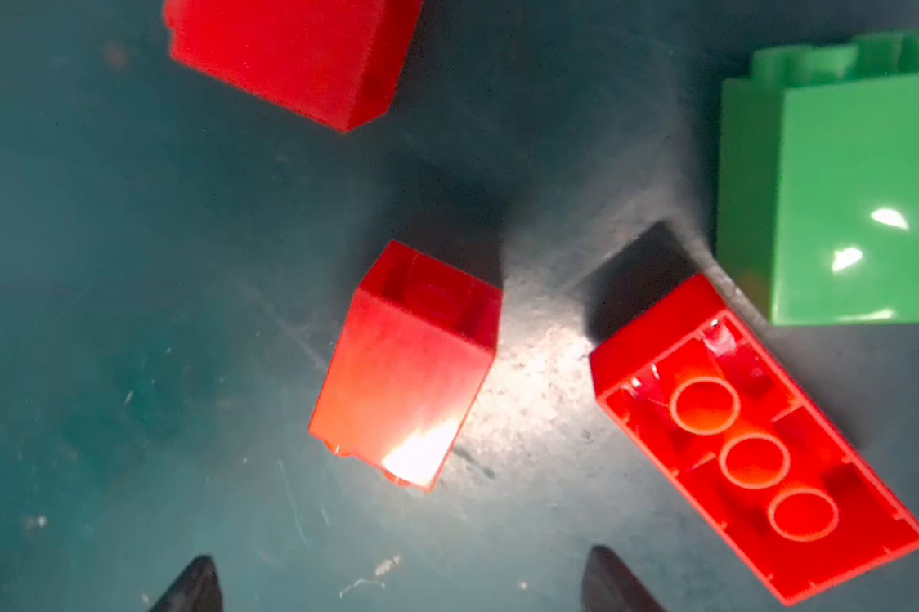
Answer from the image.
If a wipe transition reveals the image starting from the right edge, is the gripper revealed before or after the small square green studded brick located at [873, 131]?
=> After
If the red lego located at [693, 386] and the small square green studded brick located at [873, 131] swapped places, which way would the small square green studded brick located at [873, 131] have to move across the image, right or left?
=> Left
Splitting the image down the middle and listing items per half, on which half's list, right or left, does the red lego located at [693, 386] appear?
=> Right
